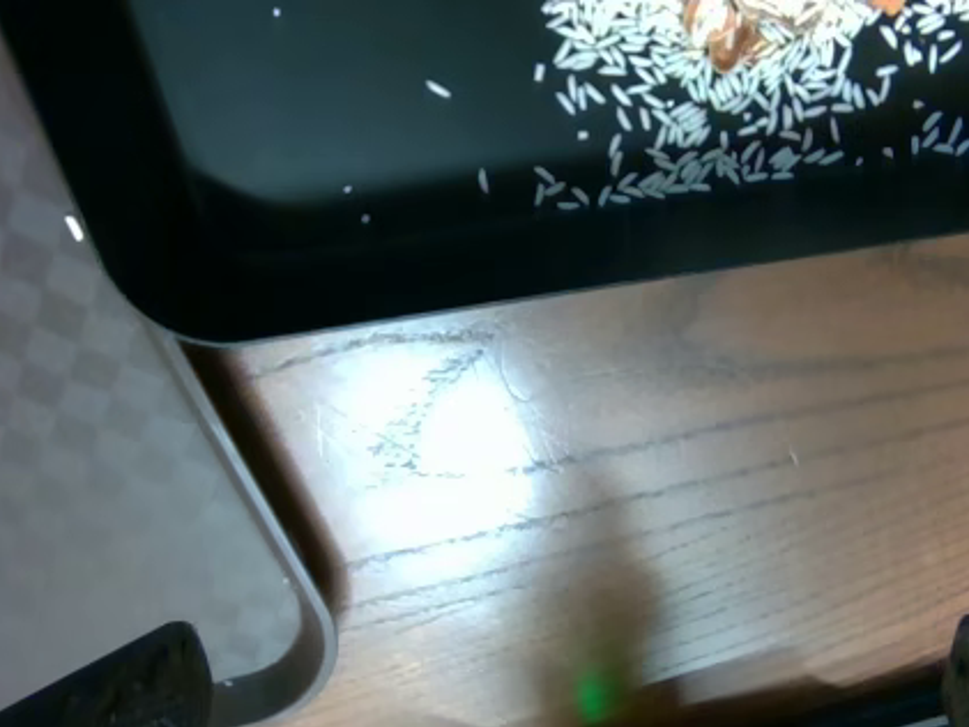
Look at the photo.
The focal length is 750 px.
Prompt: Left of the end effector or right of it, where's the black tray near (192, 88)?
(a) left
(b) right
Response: a

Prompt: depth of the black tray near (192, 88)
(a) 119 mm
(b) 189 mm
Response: b

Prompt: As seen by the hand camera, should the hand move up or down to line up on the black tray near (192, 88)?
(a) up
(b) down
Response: a

